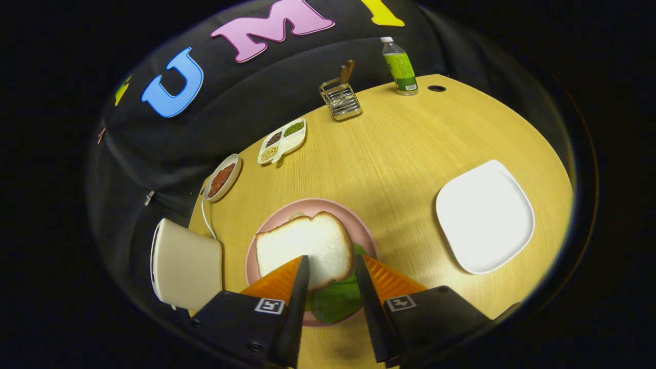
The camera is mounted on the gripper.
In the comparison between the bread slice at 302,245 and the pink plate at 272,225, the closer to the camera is the bread slice.
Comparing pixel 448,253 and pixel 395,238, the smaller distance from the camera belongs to pixel 448,253.
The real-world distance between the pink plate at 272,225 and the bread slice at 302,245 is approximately 8.1 centimeters.
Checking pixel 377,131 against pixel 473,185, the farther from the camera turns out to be pixel 377,131.
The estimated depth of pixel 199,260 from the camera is 22.1 centimeters.
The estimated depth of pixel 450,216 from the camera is 16.1 centimeters.
